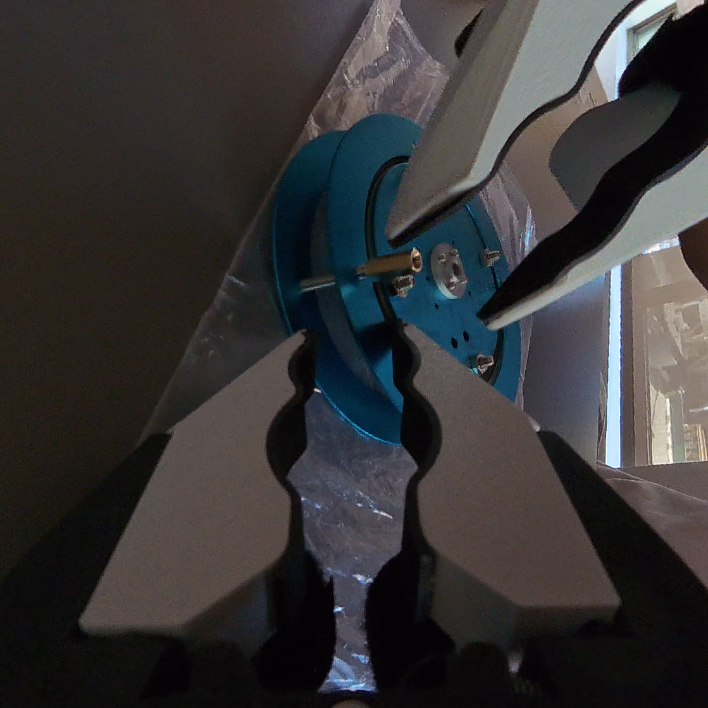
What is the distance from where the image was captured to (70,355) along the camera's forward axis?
10.8 centimetres

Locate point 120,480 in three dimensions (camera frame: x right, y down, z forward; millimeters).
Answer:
(-38, 21, 83)

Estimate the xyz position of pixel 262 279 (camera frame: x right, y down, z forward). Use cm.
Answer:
(-2.8, -2.2, 15.4)

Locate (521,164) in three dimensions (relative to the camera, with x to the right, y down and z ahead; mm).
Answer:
(114, -129, 354)

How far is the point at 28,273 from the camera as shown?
0.106 meters

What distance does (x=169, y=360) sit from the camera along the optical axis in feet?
0.410

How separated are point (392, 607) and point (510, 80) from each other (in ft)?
0.483

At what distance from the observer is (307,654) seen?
13.2 centimetres

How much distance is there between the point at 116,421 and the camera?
112 mm

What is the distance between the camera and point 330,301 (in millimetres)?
154

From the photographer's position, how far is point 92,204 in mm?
119

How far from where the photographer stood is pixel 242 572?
0.067m

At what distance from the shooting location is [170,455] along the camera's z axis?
0.290 feet

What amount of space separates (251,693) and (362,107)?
21.4 centimetres
